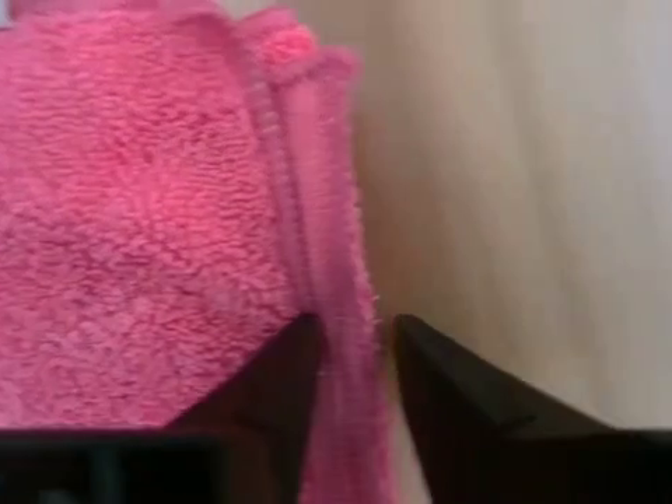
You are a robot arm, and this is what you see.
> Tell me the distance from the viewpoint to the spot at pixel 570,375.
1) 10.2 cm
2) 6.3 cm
1
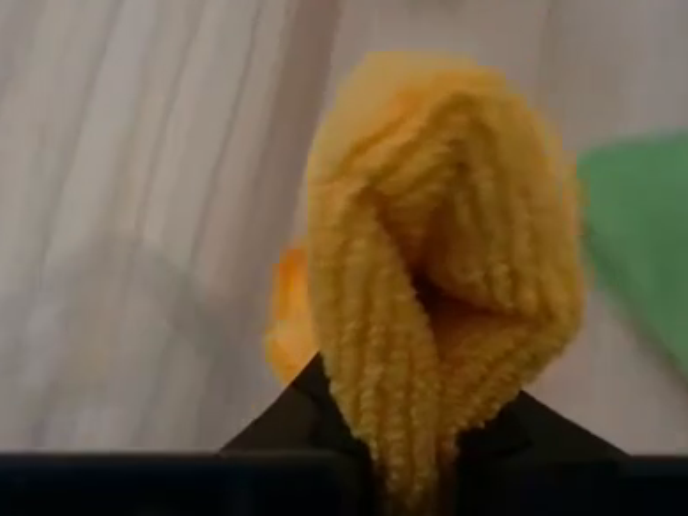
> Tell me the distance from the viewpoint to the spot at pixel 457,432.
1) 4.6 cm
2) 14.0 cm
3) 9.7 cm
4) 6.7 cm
4
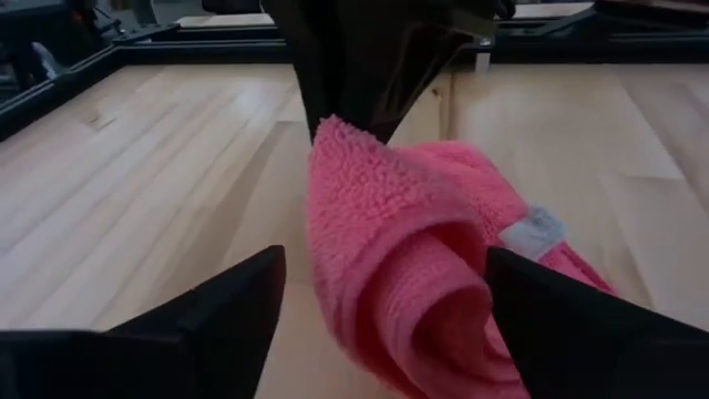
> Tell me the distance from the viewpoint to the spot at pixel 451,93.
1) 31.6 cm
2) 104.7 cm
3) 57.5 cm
1
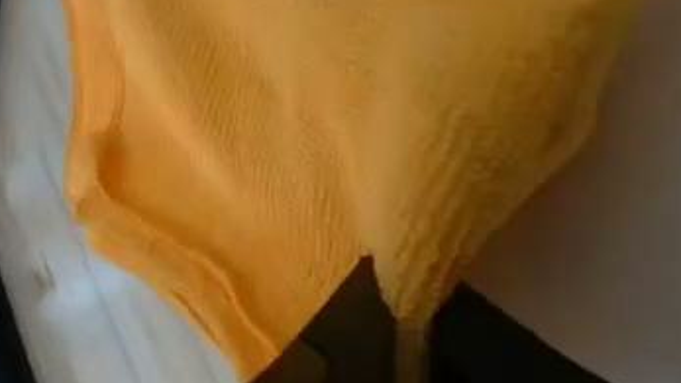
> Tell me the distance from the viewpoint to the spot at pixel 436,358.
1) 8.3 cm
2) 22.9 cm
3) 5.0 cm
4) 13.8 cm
1
